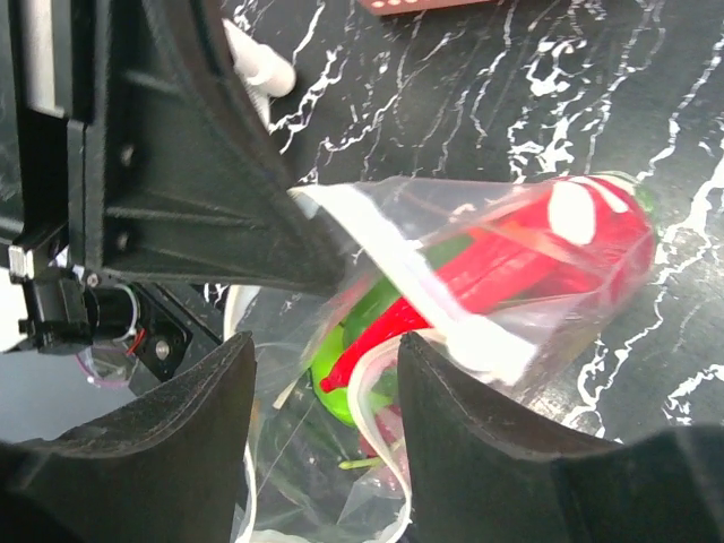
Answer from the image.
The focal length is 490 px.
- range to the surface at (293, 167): 46.9 cm
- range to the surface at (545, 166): 36.7 cm
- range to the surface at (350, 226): 15.0 cm
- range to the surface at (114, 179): 13.3 cm
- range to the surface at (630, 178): 34.2 cm
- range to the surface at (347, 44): 44.6 cm
